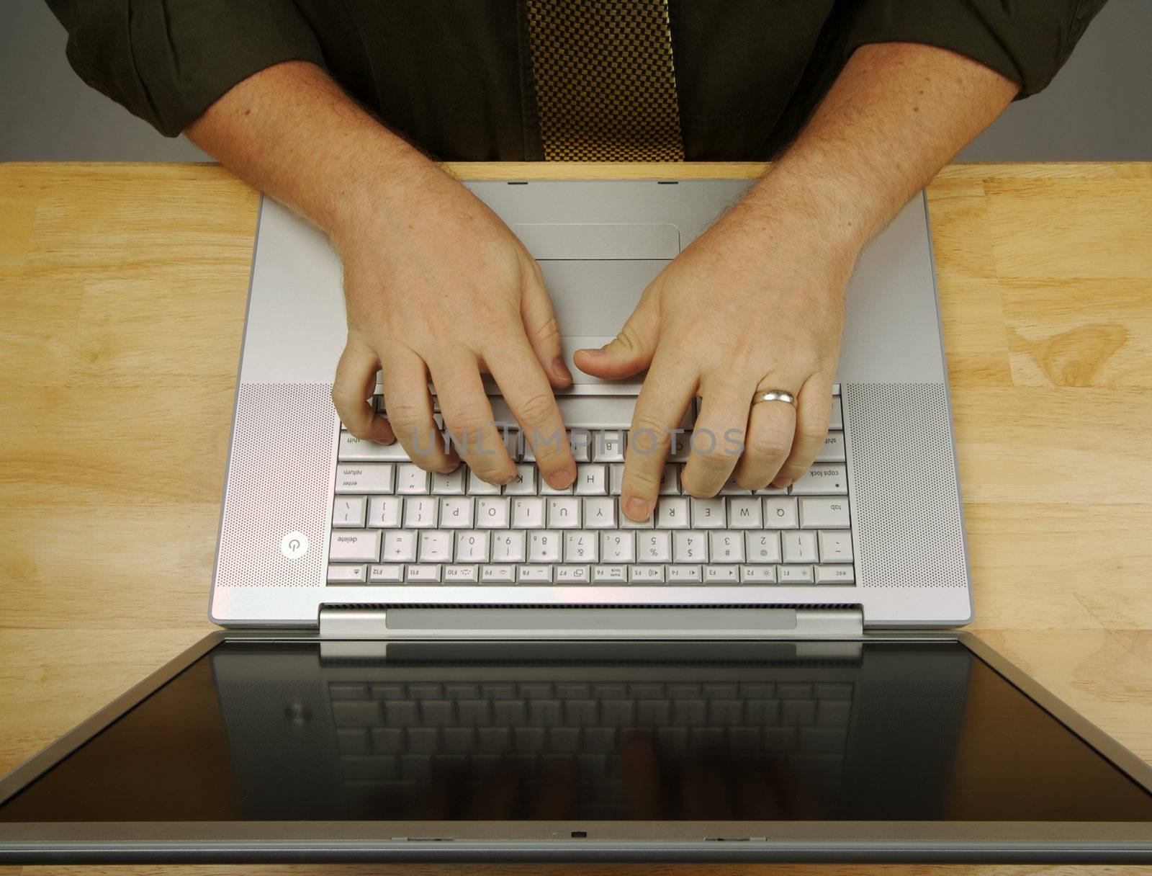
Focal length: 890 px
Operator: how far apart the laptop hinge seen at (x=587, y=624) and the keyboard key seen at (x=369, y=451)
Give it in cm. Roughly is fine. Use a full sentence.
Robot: The keyboard key seen at (x=369, y=451) lies at a distance from the laptop hinge seen at (x=587, y=624) of about 15 centimetres.
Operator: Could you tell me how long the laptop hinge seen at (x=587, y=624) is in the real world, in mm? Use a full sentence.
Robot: At full length, the laptop hinge seen at (x=587, y=624) measures close to 279 millimetres.
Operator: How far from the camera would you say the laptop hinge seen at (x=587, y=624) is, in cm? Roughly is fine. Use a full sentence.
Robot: The z-distance from the camera to the laptop hinge seen at (x=587, y=624) is 46 centimetres.
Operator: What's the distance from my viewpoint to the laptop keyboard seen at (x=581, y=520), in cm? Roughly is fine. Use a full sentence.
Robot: The distance between the lens and the laptop keyboard seen at (x=581, y=520) is 47 centimetres.
